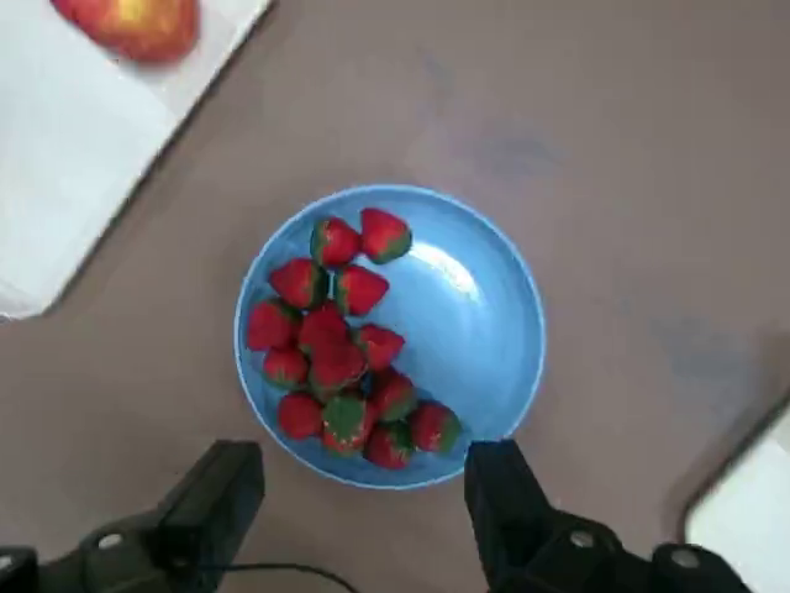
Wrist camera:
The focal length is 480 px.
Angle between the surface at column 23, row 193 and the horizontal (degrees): 0
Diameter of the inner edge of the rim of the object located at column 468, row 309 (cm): 19.0
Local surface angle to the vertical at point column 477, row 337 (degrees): 88
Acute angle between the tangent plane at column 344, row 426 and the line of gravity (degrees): 58
